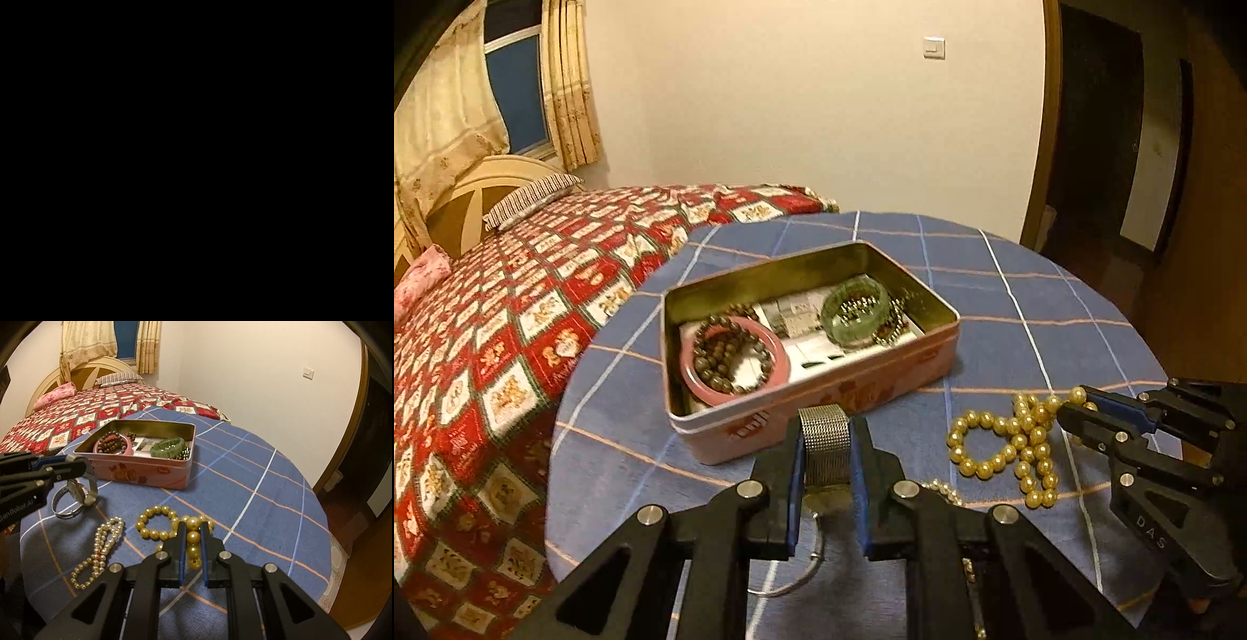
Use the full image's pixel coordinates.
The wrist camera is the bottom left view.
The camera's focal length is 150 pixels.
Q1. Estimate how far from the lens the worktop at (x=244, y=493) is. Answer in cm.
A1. 22.9 cm

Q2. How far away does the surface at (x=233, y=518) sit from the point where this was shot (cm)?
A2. 19.1 cm

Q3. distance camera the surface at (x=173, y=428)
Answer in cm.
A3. 30.6 cm

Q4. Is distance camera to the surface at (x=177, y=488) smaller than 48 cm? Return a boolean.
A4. True

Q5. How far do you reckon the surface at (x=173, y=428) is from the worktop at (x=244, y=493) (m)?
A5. 0.202 m

